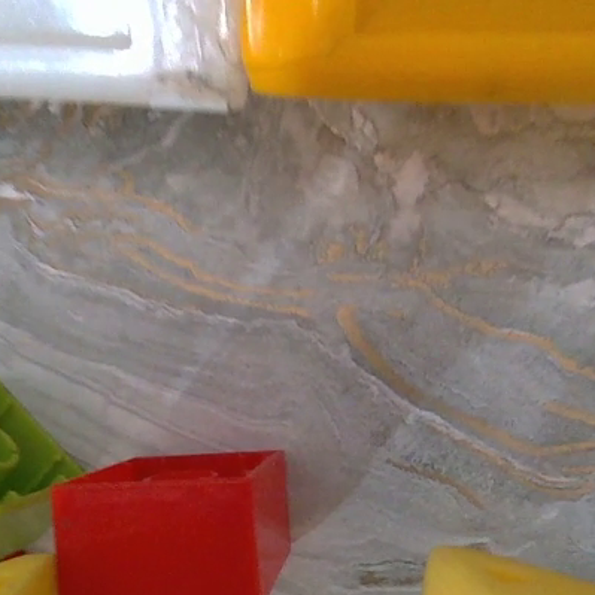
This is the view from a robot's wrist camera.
If I flick the red lego seen at (158, 536) sideways toward whichever left-or-right border of the image is farthest, does it go right or left?

right

Pushing it toward the image centre, which direction does the white container seen at (149, 52) go: left or right?

right

